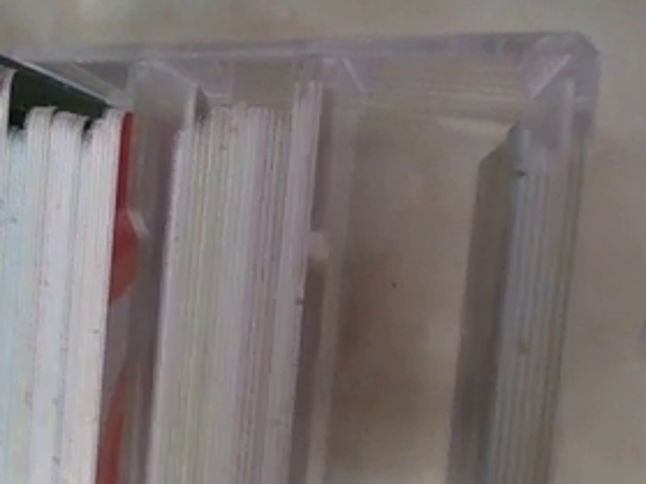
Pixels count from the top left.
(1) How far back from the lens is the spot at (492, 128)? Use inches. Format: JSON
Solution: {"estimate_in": 6.3}
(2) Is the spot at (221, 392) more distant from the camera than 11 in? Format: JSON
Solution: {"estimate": false}
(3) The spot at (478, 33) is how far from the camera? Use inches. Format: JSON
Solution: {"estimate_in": 6.4}
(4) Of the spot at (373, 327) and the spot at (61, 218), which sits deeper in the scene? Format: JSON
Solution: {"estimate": "spot at (373, 327)"}
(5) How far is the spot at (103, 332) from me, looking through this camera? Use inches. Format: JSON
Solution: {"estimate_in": 5.2}
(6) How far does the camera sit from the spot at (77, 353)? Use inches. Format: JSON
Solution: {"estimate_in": 5.2}
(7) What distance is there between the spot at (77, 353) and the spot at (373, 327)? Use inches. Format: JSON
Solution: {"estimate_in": 2.3}
